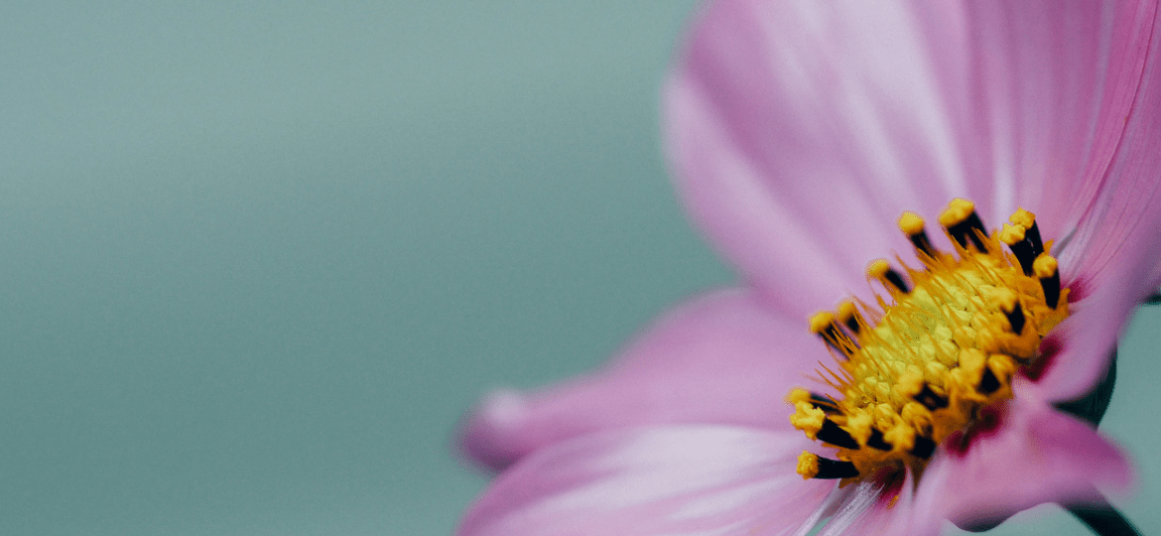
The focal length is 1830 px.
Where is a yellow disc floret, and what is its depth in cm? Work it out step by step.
Position in the image: (931, 345)
Edges: (804, 475), (1038, 230)
Apparent size = √((1038 − 804)² + (475 − 230)²) = 339 px
Physical size ≈ 1.4 cm
Depth = focal length × physical size ÷ apparent size = 1830 × 1.4 ÷ 339 = 7.6 cm
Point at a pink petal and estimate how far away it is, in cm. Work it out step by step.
Position in the image: (663, 380)
Edges: (461, 440), (817, 338)
Apparent size = √((817 − 461)² + (440 − 338)²) = 370 px
Physical size ≈ 1.9 cm
Depth = focal length × physical size ÷ apparent size = 1830 × 1.9 ÷ 370 = 9.4 cm
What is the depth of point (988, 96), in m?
0.082
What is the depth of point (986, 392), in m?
0.073
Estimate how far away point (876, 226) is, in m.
0.090
